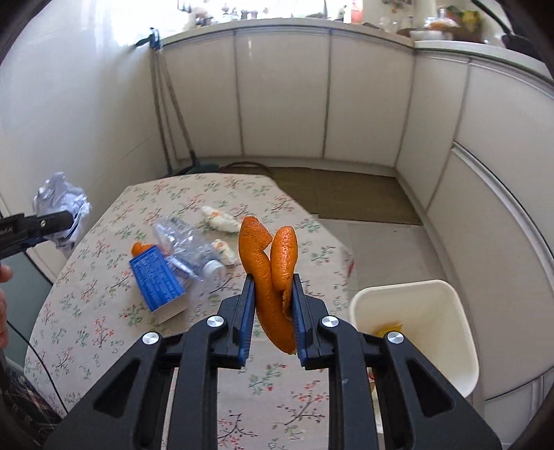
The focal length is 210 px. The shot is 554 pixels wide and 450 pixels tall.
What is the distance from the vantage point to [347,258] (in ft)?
1.231

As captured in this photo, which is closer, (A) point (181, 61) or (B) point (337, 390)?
(B) point (337, 390)

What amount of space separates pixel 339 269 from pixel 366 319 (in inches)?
4.80

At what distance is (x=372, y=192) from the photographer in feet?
3.054

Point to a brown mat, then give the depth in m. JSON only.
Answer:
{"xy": [346, 194], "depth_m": 0.918}

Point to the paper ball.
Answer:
(61, 208)

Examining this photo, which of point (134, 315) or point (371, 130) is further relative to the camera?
point (371, 130)

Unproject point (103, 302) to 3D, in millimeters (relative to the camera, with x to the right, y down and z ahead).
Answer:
(-299, 130, 272)

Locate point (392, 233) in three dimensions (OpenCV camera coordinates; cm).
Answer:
(46.1, 1.9, 73.7)

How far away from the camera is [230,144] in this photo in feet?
3.257

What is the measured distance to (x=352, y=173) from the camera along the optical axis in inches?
41.42

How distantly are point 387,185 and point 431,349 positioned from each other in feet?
2.901

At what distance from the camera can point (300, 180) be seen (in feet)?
3.298

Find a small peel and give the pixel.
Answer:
[140, 248]

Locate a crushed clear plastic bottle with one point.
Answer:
(184, 249)

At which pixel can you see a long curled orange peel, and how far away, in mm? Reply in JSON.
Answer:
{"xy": [265, 273], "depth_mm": 113}

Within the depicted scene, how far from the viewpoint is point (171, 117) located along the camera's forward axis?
88.1 cm

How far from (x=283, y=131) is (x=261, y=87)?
0.238 m

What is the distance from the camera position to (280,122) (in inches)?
35.20

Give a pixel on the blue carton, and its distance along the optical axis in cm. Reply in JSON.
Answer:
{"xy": [156, 280], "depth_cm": 25.0}

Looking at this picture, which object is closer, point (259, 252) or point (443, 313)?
point (259, 252)

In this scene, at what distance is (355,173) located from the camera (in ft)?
3.447

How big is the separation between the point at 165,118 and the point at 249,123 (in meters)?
0.443
